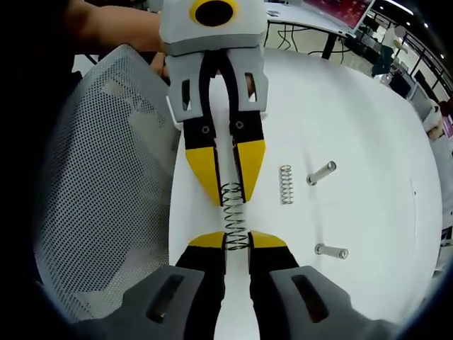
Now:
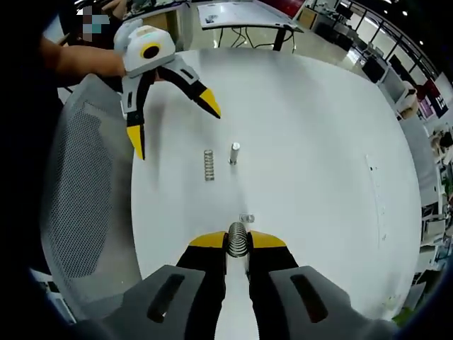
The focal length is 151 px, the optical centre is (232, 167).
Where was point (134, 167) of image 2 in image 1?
[179, 172]
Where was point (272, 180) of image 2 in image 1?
[345, 203]
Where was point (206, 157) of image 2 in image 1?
[283, 173]
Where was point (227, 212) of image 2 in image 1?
[302, 238]
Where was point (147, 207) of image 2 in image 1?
[197, 229]
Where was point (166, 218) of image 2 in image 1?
hidden
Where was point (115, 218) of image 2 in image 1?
[145, 236]
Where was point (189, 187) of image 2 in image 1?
[259, 207]
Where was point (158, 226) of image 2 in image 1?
hidden
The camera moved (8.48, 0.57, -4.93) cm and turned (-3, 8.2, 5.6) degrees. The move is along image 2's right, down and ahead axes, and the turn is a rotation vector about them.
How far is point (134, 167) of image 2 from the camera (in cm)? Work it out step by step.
In image 1: (179, 172)
Lens distortion: too large to triangulate
Estimated depth ≈ 24.9 cm
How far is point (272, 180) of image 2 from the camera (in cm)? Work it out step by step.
In image 1: (345, 203)
Lens distortion: too large to triangulate
Estimated depth ≈ 25.8 cm
